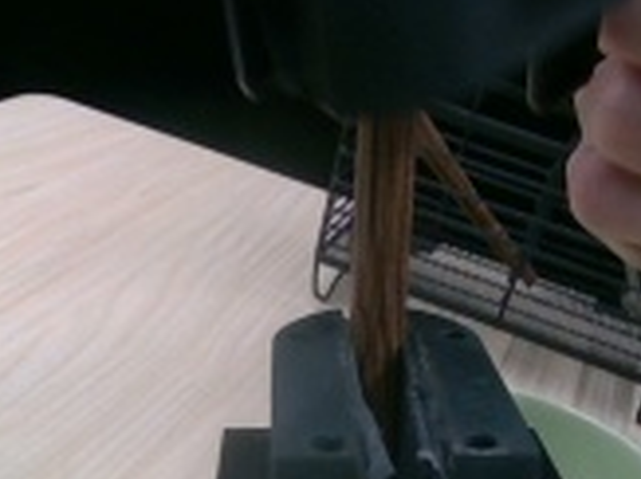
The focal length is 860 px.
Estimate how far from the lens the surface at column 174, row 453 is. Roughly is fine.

Somewhere near 35 cm.

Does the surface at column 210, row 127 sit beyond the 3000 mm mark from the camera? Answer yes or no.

No.

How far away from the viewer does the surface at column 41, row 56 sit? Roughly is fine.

Roughly 143 cm.

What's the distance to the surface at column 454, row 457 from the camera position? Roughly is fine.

Looks like 8 cm.

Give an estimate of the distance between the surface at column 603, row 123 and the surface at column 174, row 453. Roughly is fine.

The distance is about 25 cm.

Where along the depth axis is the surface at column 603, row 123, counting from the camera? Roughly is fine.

That's 16 cm.

